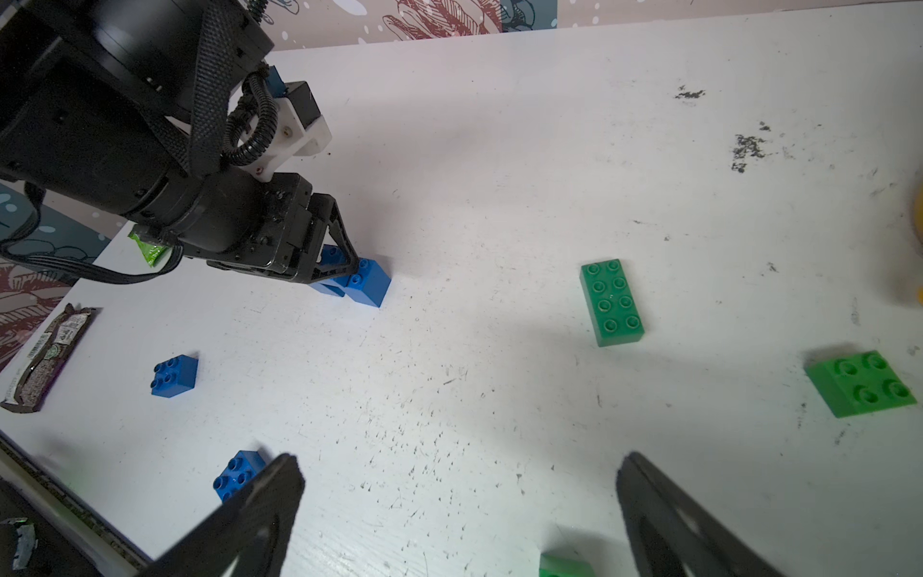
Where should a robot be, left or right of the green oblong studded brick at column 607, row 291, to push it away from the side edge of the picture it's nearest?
right

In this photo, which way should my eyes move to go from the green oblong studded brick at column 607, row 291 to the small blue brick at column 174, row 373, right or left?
left

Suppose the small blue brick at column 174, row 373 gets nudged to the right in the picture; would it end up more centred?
yes

